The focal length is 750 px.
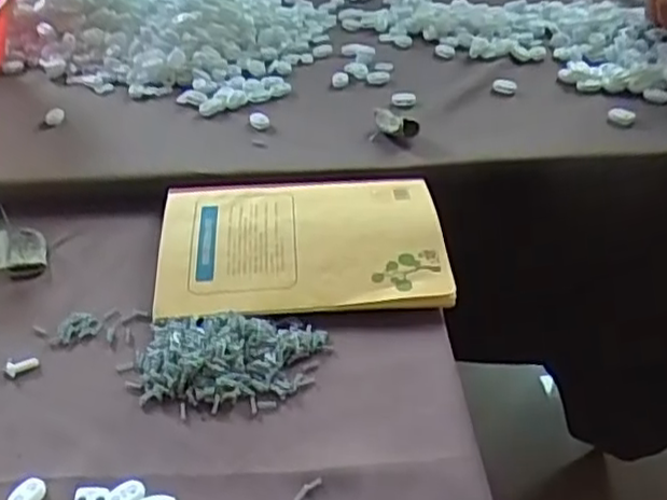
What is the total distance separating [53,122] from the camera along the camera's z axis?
70.2 cm

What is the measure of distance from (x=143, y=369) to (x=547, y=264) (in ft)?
1.393

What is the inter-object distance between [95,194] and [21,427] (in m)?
0.223

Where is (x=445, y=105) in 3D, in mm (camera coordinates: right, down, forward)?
(107, -139, 720)

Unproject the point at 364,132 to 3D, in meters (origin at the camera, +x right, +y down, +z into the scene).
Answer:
(0.029, -0.109, 0.691)

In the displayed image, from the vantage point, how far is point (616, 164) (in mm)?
643

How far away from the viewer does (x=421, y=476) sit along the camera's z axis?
1.380 ft

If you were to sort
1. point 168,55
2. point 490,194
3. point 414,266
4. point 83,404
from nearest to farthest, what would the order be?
point 83,404 → point 414,266 → point 490,194 → point 168,55

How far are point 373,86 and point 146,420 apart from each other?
0.430m

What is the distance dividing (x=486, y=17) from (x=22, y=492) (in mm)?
706

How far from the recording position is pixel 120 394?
18.48 inches

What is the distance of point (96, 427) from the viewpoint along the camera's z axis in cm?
45.0

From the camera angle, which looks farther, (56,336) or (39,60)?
(39,60)

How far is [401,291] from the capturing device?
1.724ft

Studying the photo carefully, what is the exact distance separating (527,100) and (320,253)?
12.29 inches

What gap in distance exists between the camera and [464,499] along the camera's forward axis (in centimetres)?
40.7

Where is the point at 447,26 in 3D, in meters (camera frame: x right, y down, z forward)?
(0.128, -0.251, 0.843)

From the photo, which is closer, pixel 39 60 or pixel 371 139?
pixel 371 139

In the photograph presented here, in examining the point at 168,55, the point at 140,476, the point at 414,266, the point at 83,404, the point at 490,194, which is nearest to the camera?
the point at 140,476

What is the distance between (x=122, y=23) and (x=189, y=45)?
0.311 ft

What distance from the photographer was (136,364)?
1.589 feet

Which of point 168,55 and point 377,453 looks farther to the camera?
point 168,55

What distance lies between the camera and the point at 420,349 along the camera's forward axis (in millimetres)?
497
